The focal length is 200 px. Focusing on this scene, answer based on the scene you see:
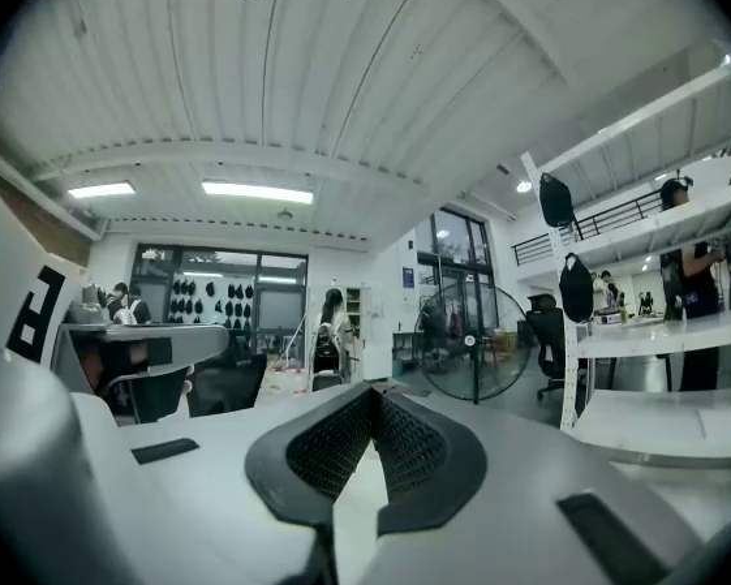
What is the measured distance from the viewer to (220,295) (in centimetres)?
311.8

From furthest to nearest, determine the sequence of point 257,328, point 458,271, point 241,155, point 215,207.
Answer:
point 458,271 > point 257,328 > point 215,207 > point 241,155

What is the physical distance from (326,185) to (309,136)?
76.8 centimetres

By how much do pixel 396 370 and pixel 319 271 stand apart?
88.79 inches

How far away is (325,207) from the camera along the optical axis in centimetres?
276.2

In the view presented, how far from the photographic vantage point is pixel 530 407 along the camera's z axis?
137.8 cm

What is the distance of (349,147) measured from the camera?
1699mm

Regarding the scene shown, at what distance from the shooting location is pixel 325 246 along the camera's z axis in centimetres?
369.2

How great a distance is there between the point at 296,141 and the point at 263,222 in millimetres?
1851

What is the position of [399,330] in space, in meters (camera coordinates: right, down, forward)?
(0.684, 0.770, 3.911)

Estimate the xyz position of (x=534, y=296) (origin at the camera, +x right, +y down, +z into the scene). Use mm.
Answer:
(1604, 48, 1508)

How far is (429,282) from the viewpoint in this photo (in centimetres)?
476.4

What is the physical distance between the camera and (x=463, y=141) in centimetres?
152.3

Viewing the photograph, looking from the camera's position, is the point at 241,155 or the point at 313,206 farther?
the point at 313,206

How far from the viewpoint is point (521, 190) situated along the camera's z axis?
467.5 cm

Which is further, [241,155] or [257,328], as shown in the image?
[257,328]

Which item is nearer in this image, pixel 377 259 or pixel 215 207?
pixel 215 207

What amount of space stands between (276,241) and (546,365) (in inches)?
165.32

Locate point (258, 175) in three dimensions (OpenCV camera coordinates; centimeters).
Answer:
(-128.4, -138.5, 197.1)

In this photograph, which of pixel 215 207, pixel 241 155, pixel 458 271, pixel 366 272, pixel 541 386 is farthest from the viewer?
pixel 458 271

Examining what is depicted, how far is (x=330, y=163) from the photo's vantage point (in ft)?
5.936

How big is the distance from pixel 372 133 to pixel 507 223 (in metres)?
7.218

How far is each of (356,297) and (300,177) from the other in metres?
2.048
